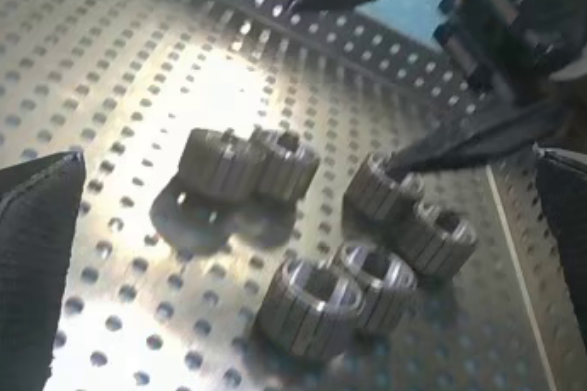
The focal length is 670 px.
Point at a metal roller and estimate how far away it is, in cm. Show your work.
Pixel: (308, 315)
Opposite edges: (293, 355), (329, 266)
Apparent size = √((329 - 293)² + (355 - 266)²) = 96 px
True size ≈ 3.8 cm
Depth = focal length · true size / apparent size = 670 · 3.8 / 96 = 26.5 cm
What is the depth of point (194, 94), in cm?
39.0
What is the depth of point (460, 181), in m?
0.432
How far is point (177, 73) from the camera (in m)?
0.399
